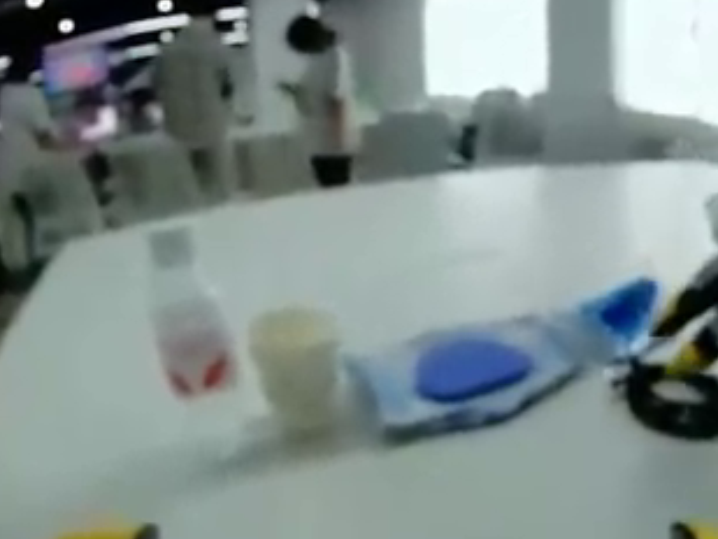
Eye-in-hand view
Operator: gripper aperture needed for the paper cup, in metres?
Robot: 0.057m
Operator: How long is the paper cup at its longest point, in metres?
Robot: 0.094m
